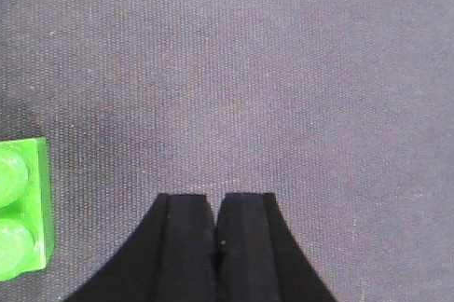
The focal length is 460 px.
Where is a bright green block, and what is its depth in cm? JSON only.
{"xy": [6, 174], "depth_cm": 20.0}
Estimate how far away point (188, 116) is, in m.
0.260
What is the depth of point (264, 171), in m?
0.267
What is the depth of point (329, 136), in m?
0.278
